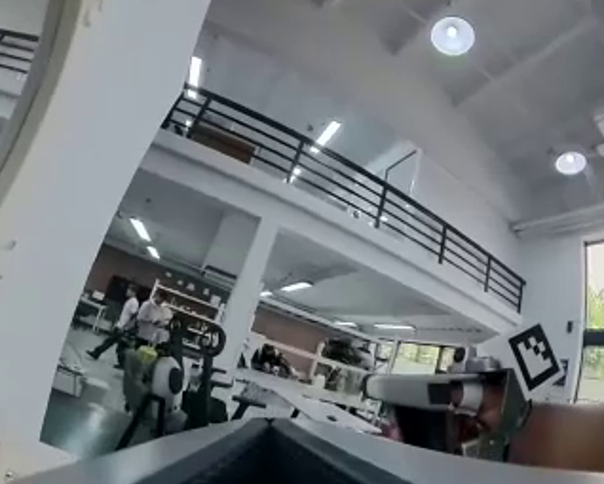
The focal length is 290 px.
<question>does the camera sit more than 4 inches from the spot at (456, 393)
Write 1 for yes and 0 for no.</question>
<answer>1</answer>
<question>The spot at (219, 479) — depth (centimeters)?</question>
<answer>I'd estimate 7 centimeters.</answer>
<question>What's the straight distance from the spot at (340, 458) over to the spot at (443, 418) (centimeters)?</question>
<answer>It comes to 23 centimeters.</answer>
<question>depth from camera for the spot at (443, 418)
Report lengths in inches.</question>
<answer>That's 9 inches.</answer>
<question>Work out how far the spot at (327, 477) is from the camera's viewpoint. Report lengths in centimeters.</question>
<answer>Estimated at 7 centimeters.</answer>
